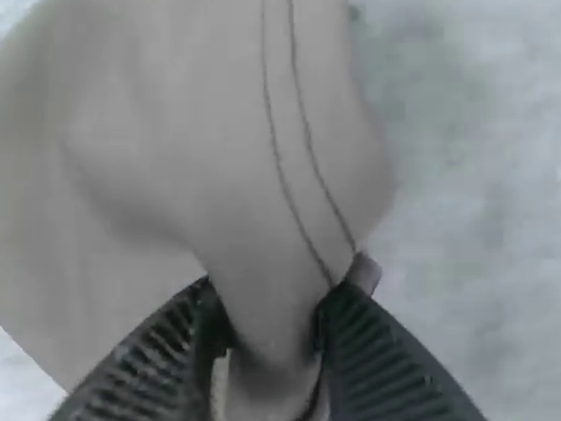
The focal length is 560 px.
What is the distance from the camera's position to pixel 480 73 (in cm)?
20.2

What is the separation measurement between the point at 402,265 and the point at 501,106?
6.9cm

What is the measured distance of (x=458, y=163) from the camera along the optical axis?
0.206 m

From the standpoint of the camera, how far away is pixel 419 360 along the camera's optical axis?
3.90 inches

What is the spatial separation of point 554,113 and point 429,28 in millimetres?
56

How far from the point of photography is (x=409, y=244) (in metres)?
0.209

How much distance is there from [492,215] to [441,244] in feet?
0.073

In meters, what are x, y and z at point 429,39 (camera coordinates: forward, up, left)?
(0.201, 0.062, -0.054)

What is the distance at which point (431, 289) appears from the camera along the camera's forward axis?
0.210 metres

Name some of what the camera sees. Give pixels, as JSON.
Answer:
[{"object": "folded dark brown-grey cloth shirt", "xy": [158, 147]}]

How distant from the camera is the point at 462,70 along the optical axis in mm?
202

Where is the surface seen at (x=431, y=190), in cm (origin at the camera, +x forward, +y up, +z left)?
(20.7, 0.7, -5.6)

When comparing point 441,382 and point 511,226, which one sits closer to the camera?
point 441,382

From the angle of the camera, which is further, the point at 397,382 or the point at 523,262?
the point at 523,262

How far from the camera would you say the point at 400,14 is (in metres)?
0.200

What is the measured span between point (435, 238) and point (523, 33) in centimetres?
8.1

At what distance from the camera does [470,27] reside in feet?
0.659
